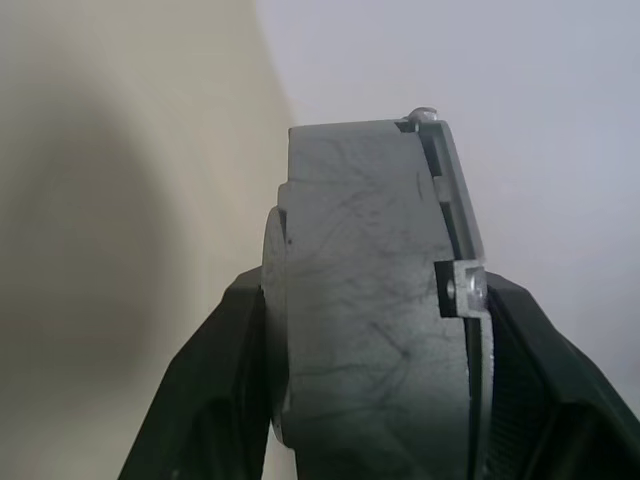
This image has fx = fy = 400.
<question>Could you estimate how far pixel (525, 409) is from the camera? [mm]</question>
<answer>61mm, roughly.</answer>
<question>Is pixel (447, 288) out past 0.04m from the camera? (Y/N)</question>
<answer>Y</answer>
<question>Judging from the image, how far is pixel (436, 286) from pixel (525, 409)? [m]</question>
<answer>Just about 0.023m.</answer>
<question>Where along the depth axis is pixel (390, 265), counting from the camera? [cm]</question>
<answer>I'd say 6.7cm.</answer>
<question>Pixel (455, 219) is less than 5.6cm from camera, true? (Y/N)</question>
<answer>N</answer>
